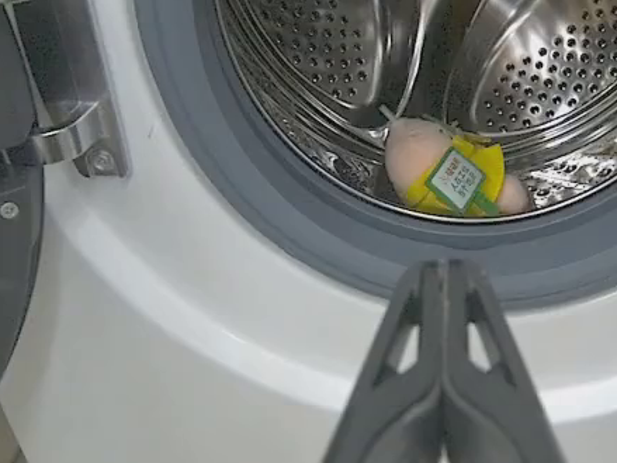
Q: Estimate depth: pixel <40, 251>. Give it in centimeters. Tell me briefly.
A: 38.1 centimetres from the camera.
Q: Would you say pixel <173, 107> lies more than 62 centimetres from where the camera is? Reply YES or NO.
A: NO
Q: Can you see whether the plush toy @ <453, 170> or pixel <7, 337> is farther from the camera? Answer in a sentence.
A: The plush toy @ <453, 170> is farther.
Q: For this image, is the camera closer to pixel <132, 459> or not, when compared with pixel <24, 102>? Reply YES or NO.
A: NO
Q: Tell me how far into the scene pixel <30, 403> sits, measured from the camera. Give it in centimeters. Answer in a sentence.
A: The depth is 48.6 centimetres.
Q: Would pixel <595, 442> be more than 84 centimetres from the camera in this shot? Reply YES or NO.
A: NO
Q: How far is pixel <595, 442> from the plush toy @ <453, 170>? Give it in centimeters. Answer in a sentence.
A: That's roughly 21.3 centimetres.
